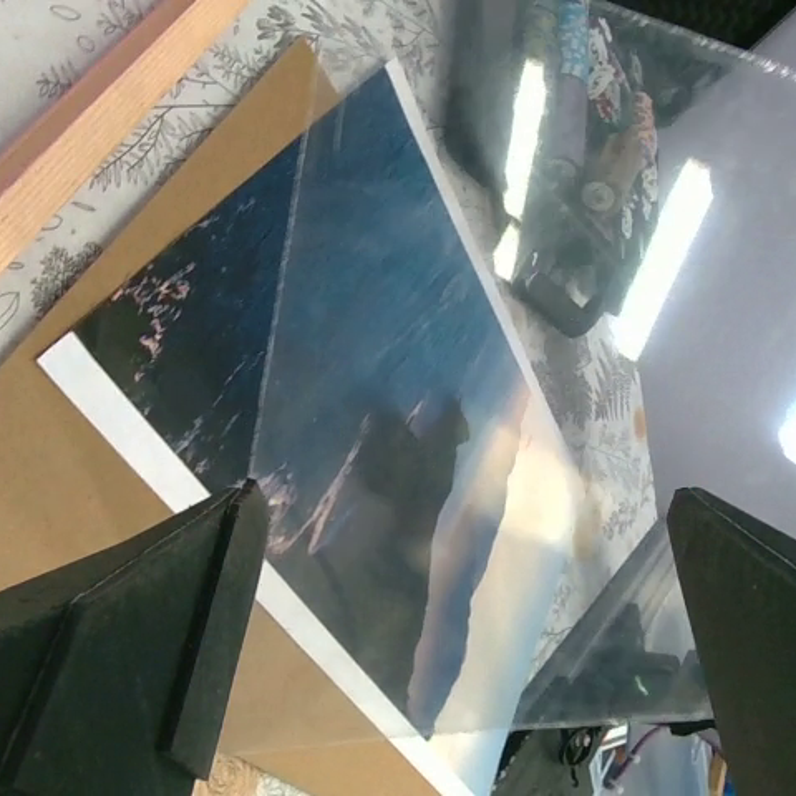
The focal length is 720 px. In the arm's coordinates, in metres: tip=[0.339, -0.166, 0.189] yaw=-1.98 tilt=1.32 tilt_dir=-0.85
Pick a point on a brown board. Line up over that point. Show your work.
Brown board: at (20, 496)
Spot straight below the gripper: (26, 513)
Error right in the image ≈ -0.002 m
Error up in the image ≈ 0.006 m
Image right, in the arm's axes = (cos(yaw), sin(yaw)) = (cos(-1.98), sin(-1.98)) = (-0.398, -0.917)
Image up, in the arm's axes = (-sin(yaw), cos(yaw)) = (0.917, -0.398)
Move = error right × image right + error up × image up = -0.002 × (-0.398, -0.917) + 0.006 × (0.917, -0.398) = (0.006, -0.001) m
Target = tip + move = (0.339, -0.166) + (0.006, -0.001) = (0.345, -0.167) m
Length of the move = √(0.006² + (-0.001)²) = 0.006 m
Lined up before moving (within 0.02 m)? 0.006 < 0.02, so yes
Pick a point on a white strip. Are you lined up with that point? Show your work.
White strip: at (70, 365)
Spot straight below the gripper: (26, 513)
Error right in the image ≈ 0.008 m
Error up in the image ≈ 0.052 m
Image right, in the arm's axes = (cos(yaw), sin(yaw)) = (cos(-1.98), sin(-1.98)) = (-0.398, -0.917)
Image up, in the arm's axes = (-sin(yaw), cos(yaw)) = (0.917, -0.398)
Move = error right × image right + error up × image up = 0.008 × (-0.398, -0.917) + 0.052 × (0.917, -0.398) = (0.044, -0.028) m
Target = tip + move = (0.339, -0.166) + (0.044, -0.028) = (0.383, -0.194) m
Length of the move = √(0.044² + (-0.028)²) = 0.052 m
Lined up (within 0.02 m)? 0.052 ≥ 0.02, so no
